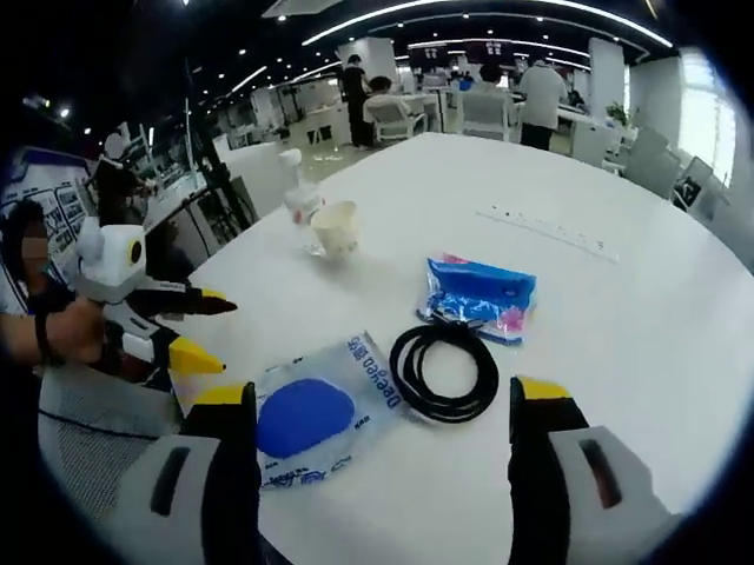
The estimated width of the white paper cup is 5.7 cm.
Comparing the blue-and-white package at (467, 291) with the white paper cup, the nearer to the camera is the blue-and-white package.
